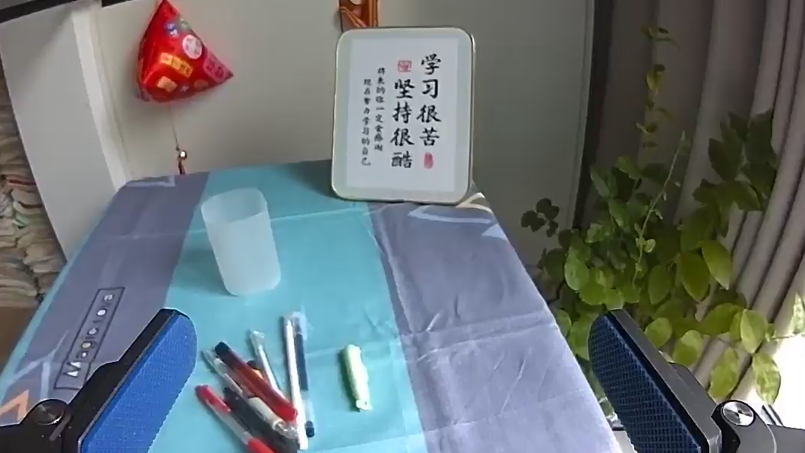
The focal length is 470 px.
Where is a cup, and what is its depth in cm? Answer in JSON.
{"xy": [238, 231], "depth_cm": 44.0}
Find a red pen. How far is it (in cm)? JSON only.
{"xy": [238, 368], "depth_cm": 36.6}
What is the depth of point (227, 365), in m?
0.37
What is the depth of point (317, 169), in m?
0.74
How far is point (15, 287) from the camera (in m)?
1.10
